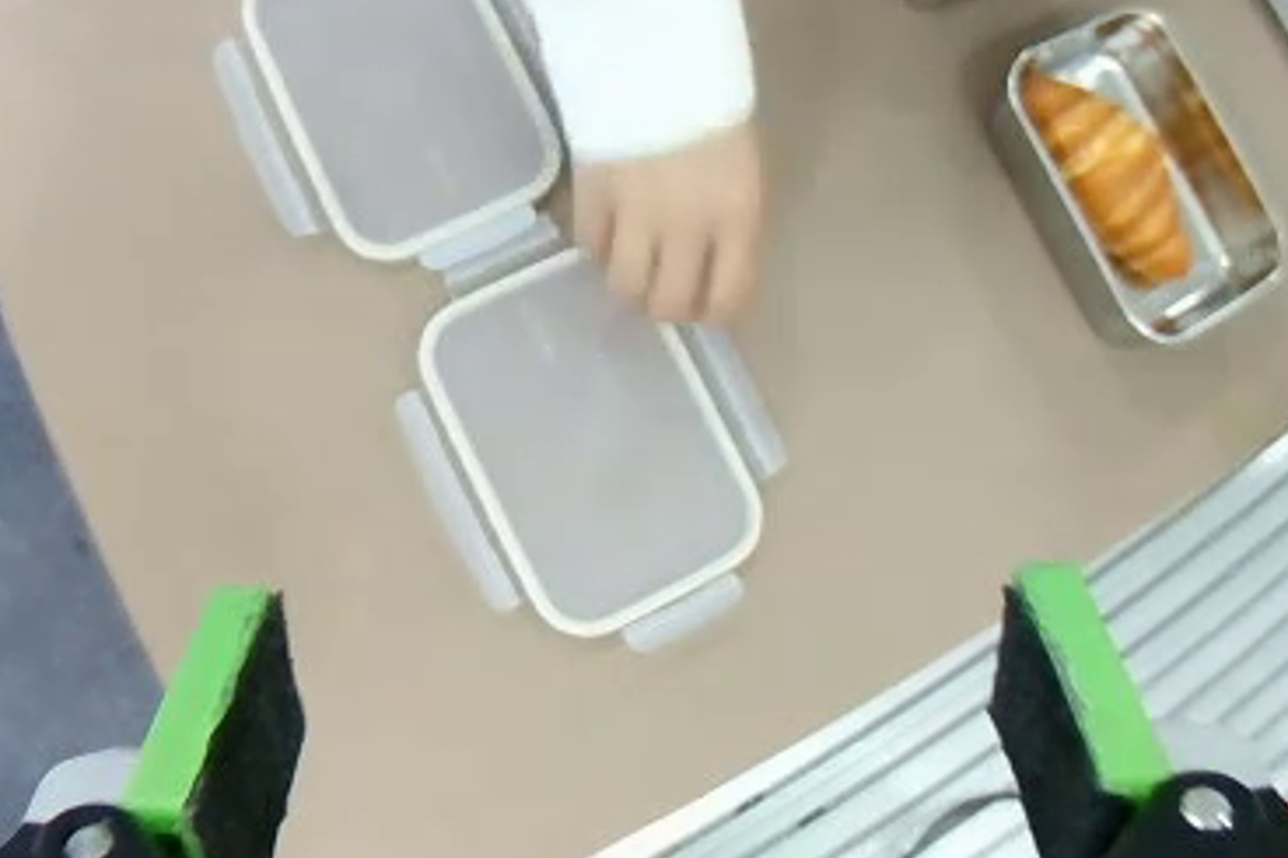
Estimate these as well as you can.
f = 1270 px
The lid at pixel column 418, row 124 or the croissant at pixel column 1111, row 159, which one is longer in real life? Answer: the lid
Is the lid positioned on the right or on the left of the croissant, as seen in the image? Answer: left
